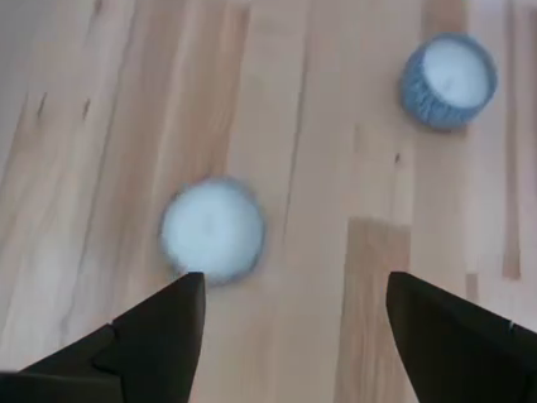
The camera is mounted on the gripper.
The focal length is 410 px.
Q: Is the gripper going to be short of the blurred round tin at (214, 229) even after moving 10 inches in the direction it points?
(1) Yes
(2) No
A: 2
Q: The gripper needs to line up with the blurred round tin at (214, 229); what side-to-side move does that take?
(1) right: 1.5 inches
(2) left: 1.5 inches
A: 2
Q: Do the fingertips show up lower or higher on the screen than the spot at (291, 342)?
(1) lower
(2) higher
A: 2
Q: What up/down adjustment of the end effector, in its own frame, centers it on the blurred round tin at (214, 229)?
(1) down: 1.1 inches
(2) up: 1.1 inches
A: 1
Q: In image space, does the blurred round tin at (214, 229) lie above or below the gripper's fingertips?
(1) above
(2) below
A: 1
